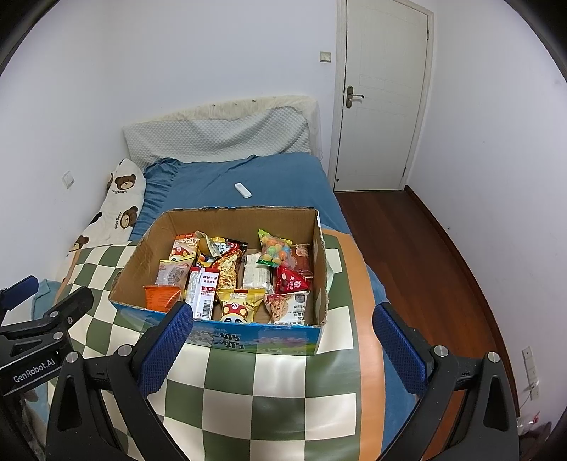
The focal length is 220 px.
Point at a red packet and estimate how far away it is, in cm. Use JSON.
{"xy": [291, 279], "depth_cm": 36.7}
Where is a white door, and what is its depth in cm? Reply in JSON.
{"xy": [383, 92], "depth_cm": 130.1}
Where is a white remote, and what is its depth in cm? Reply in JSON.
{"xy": [243, 190], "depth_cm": 124.2}
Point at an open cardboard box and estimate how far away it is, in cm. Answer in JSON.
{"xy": [141, 255], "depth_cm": 35.8}
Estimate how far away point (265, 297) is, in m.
0.35
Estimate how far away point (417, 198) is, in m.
1.84
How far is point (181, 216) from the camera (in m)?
0.44
